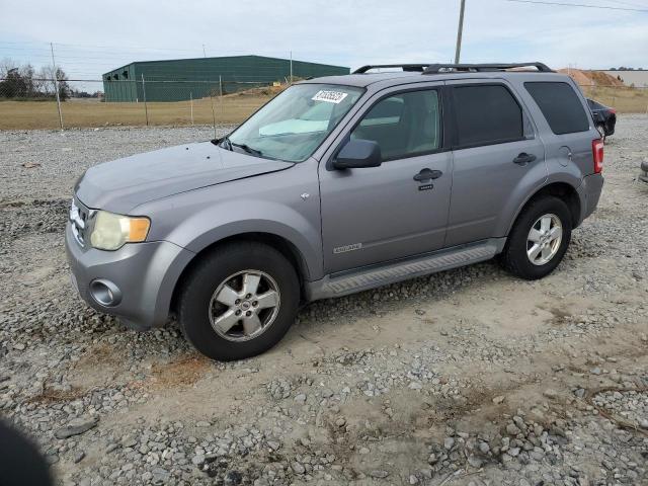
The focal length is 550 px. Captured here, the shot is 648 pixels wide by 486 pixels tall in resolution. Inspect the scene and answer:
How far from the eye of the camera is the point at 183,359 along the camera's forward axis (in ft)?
11.8

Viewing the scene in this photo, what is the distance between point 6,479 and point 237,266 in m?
2.14

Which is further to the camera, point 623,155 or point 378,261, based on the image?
point 623,155

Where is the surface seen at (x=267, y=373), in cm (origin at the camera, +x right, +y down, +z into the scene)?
(-36, 83, 348)

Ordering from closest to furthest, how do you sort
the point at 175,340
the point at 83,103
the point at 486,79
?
1. the point at 175,340
2. the point at 486,79
3. the point at 83,103

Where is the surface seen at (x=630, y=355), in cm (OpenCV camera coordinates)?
(210, 78, 375)

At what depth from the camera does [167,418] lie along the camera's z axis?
3012 mm

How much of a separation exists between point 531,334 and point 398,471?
6.14 feet

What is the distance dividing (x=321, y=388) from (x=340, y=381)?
0.47 feet

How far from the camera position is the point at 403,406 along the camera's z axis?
10.4ft

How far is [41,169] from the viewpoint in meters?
9.99

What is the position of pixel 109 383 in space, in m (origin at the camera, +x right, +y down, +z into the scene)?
(-1.31, 0.86, 3.33)

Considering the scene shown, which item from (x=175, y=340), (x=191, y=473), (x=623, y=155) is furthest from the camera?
(x=623, y=155)

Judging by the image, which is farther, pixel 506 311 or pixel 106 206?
pixel 506 311

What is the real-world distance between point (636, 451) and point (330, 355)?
182 cm

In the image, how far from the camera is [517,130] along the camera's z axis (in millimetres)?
4609

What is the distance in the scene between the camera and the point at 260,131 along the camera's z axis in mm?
4422

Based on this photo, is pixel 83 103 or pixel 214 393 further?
pixel 83 103

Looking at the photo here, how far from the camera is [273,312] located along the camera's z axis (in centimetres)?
361

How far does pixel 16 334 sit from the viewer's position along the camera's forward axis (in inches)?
150

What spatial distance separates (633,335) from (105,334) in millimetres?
3830

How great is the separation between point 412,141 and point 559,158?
1.54m

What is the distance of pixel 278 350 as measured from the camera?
148 inches
